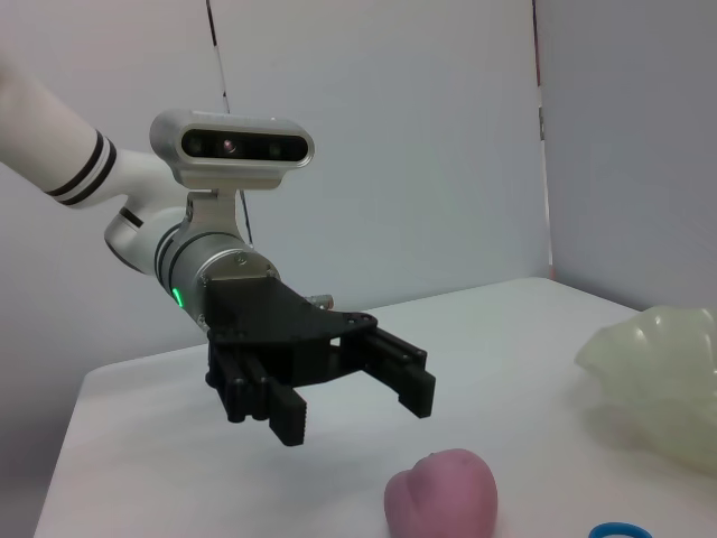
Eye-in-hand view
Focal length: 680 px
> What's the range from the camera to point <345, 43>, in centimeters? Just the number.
81.4
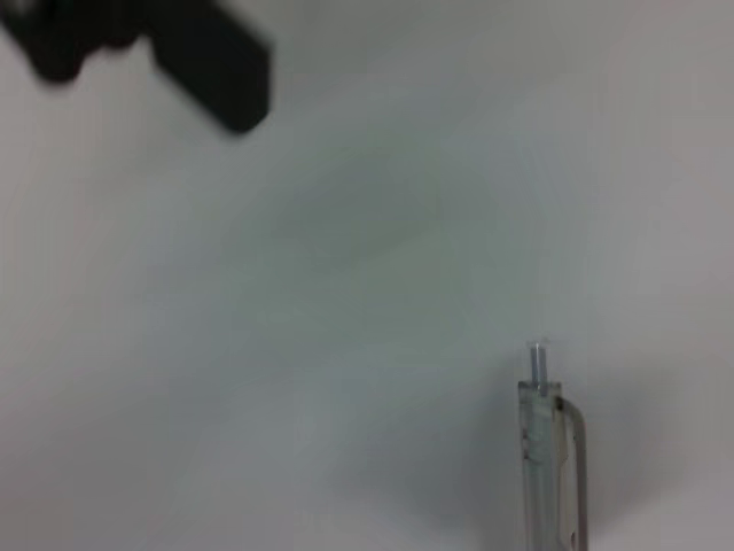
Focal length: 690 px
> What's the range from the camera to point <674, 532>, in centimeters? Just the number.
19.7
